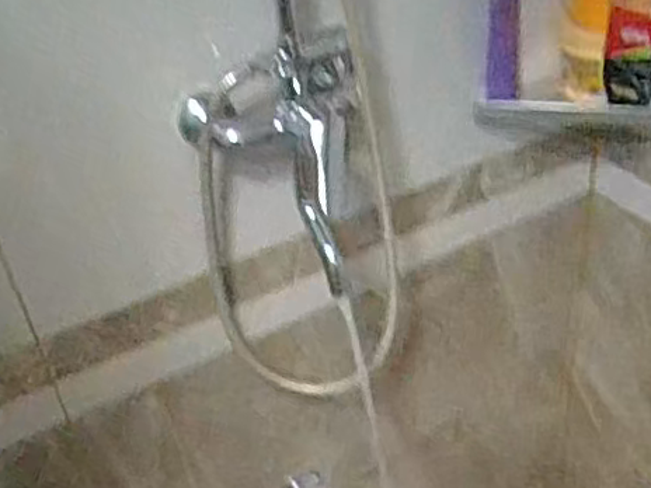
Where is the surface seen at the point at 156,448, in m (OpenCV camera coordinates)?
(-0.222, 0.268, 1.111)

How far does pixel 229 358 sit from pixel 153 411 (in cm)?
11.8

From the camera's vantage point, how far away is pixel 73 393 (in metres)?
0.982

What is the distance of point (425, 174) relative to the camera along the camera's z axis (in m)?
1.062

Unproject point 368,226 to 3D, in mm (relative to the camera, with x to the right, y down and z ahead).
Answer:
(51, -21, 1018)

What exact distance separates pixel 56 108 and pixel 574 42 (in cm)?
58.5

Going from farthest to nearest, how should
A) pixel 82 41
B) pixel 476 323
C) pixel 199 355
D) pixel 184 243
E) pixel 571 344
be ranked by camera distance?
pixel 571 344 > pixel 476 323 > pixel 199 355 > pixel 184 243 > pixel 82 41

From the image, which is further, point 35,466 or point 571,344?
point 571,344

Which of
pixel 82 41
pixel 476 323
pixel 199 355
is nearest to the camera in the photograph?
pixel 82 41

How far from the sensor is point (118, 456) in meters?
1.077

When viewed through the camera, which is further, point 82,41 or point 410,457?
point 410,457

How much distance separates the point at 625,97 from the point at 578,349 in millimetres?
571

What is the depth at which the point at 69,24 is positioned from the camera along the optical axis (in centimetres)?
79.9

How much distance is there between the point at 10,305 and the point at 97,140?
193 millimetres

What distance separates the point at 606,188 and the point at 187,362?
2.087ft

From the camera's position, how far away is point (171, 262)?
0.952 meters

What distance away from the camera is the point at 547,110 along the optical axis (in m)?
1.077

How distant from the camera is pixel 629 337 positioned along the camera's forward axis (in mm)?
1318

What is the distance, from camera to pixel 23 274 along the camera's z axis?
87.0cm

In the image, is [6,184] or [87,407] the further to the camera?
[87,407]

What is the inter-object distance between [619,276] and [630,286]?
0.023 metres

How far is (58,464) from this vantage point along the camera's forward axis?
3.339 feet

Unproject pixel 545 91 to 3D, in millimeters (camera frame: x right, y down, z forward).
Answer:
(272, -189, 1058)
